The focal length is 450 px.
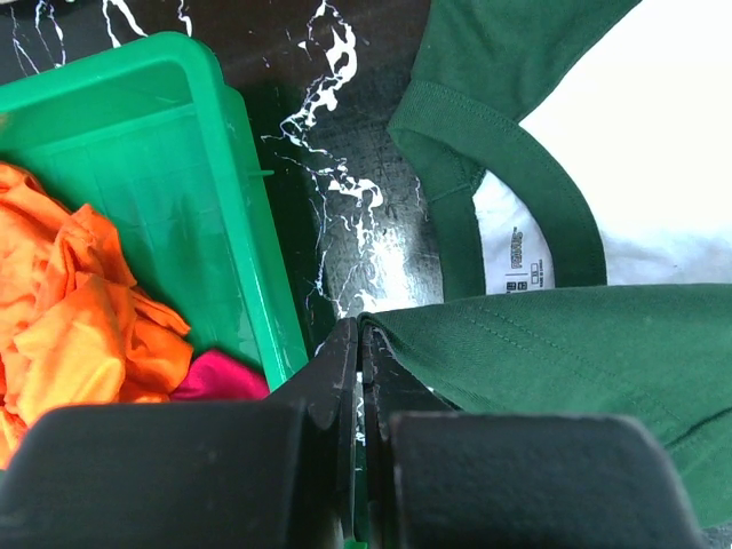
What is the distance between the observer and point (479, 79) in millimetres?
215

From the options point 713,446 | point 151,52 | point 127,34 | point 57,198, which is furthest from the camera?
point 57,198

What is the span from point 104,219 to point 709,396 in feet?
1.013

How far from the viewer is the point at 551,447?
1.25 inches

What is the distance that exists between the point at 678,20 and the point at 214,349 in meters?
0.300

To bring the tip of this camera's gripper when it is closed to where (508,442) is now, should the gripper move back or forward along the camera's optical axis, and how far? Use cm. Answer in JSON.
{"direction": "back", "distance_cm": 11.5}

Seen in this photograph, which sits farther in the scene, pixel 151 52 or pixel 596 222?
pixel 596 222

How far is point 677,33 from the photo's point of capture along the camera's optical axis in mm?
200

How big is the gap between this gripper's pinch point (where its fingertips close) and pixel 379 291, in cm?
11.3

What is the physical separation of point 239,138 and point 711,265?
0.807 feet

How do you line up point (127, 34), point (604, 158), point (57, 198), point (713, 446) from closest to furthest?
point (713, 446) < point (604, 158) < point (127, 34) < point (57, 198)

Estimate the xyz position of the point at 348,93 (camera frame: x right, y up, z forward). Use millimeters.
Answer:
(-10, 99, 236)

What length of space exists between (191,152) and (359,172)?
0.333 feet

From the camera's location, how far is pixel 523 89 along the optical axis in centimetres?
21.5

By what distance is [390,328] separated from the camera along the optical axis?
14.2cm

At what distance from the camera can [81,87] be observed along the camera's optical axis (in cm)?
20.2

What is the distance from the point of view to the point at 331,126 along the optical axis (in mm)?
243

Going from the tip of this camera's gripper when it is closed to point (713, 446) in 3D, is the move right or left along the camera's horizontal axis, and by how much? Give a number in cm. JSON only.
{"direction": "right", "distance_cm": 2.7}

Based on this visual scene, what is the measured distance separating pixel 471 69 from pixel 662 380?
0.169 metres

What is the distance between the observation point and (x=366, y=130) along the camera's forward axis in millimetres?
240

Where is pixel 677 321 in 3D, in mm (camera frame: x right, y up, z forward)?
(132, -18, 188)

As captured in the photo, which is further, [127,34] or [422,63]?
[127,34]

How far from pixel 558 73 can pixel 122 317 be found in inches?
9.89

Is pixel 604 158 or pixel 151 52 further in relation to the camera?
pixel 604 158

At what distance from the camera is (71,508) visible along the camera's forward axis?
0.095 ft

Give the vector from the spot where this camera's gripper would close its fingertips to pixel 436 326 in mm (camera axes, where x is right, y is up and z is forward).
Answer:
(26, 3, 7)

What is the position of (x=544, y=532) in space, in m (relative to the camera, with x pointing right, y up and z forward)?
(0.012, -0.017, 0.029)
